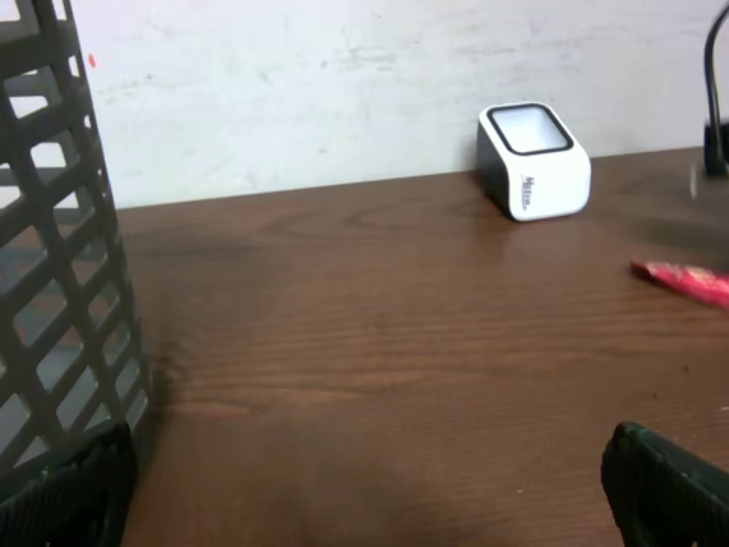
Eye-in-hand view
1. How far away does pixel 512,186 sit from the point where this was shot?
48.4 centimetres
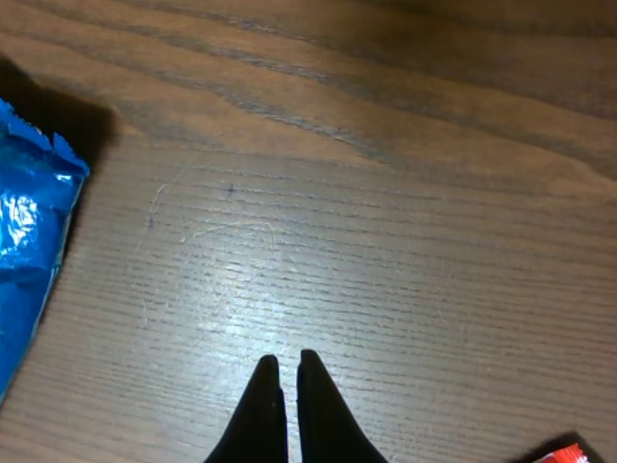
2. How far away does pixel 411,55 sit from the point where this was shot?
15.7 centimetres
